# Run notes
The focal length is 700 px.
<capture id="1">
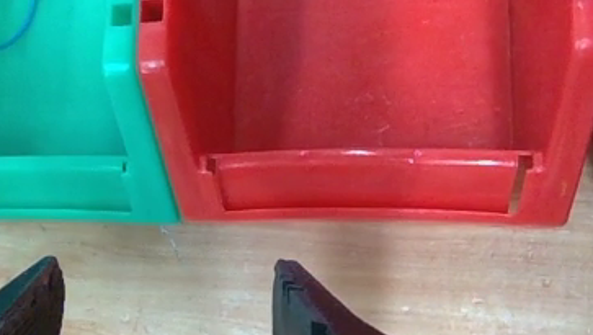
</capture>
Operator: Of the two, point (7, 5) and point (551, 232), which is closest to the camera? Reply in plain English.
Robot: Of point (7, 5) and point (551, 232), nearest the camera position is point (551, 232).
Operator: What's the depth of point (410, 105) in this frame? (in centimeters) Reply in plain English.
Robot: The camera is separated from point (410, 105) by 26.0 centimetres.
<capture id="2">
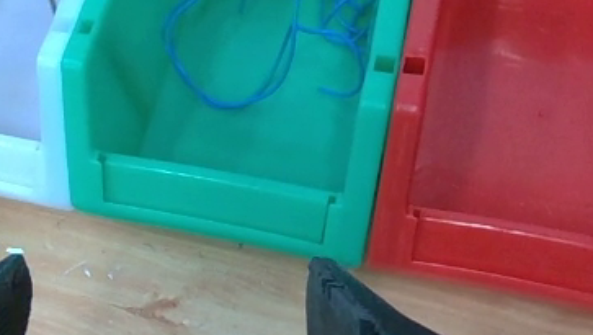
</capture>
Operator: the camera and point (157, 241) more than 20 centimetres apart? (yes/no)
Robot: Yes
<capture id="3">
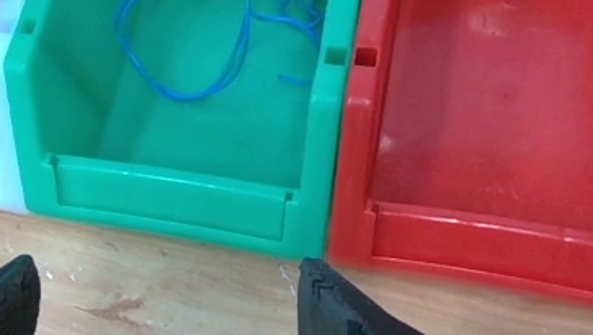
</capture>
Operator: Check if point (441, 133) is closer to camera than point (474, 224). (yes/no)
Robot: No
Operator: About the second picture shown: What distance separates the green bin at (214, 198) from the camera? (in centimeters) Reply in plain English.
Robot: From where the picture was taken, the green bin at (214, 198) is about 26.9 centimetres away.
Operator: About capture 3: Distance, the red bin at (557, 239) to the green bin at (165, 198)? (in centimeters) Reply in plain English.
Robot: The vector from the red bin at (557, 239) to the green bin at (165, 198) has a length of 13.5 centimetres.
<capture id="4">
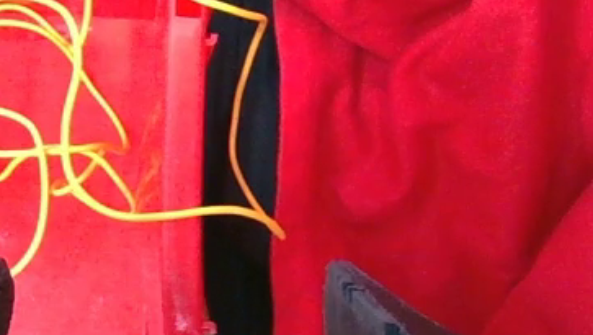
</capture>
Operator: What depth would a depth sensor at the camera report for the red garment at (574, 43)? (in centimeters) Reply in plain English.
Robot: The distance between the lens and the red garment at (574, 43) is 23.4 centimetres.
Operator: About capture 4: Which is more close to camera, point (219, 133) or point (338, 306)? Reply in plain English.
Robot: The nearer to the camera, of point (219, 133) and point (338, 306), is point (338, 306).
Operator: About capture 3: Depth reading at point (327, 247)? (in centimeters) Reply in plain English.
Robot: From where the picture was taken, point (327, 247) is about 25.8 centimetres away.
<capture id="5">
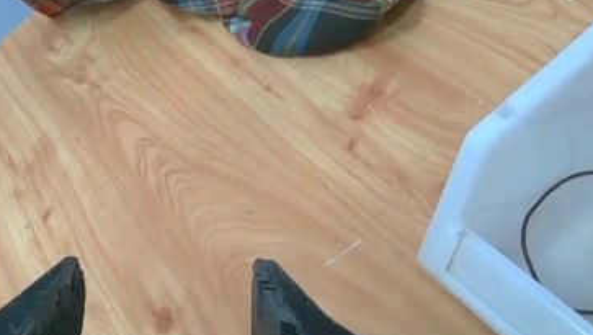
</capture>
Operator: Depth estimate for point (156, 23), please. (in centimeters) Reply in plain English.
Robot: In camera coordinates, point (156, 23) has a depth of 52.2 centimetres.
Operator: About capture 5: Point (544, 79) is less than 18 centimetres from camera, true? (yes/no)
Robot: No
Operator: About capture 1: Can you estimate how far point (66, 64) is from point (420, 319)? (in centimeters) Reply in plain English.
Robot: Point (420, 319) and point (66, 64) sit about 17.1 centimetres from each other.
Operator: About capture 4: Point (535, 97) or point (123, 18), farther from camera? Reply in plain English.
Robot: Between point (123, 18) and point (535, 97), the one that lies farther from the camera is point (123, 18).
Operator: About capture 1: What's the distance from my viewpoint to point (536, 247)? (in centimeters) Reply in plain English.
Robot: The camera sees point (536, 247) at a depth of 25.0 centimetres.
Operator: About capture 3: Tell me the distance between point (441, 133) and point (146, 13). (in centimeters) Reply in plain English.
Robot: Measured point to point, point (441, 133) and point (146, 13) are 14.7 centimetres apart.
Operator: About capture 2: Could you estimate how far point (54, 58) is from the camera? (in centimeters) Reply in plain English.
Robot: Point (54, 58) is at a depth of 25.6 centimetres.
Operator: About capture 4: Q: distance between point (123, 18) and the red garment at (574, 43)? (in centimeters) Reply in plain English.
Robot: The red garment at (574, 43) lies at a distance from point (123, 18) of about 14.9 centimetres.
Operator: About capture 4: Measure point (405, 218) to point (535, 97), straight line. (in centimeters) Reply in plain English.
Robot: Measured point to point, point (405, 218) and point (535, 97) are 5.7 centimetres apart.
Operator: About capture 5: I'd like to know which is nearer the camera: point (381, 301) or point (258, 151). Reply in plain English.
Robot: Of point (381, 301) and point (258, 151), the camera is closer to point (381, 301).
